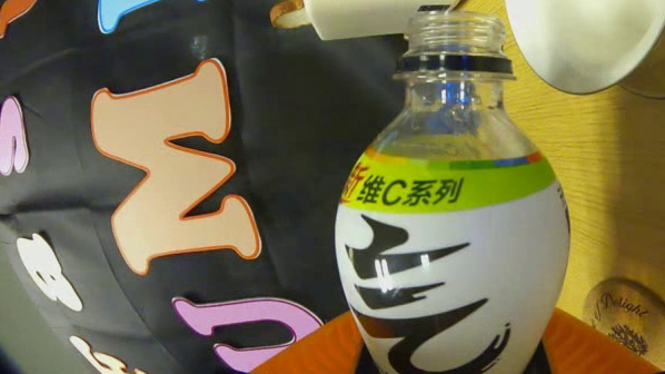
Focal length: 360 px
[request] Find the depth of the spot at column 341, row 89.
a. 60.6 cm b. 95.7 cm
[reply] a.
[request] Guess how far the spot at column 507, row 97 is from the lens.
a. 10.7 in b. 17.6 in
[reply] a.
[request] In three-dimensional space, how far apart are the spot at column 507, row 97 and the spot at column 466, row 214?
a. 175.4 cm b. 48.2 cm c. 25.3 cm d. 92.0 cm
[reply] c.
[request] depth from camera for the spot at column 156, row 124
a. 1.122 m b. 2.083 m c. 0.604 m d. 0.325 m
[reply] c.
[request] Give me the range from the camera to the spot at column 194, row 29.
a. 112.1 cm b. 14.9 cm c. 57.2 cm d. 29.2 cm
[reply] c.
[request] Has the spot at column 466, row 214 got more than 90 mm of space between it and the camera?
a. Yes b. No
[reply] b.
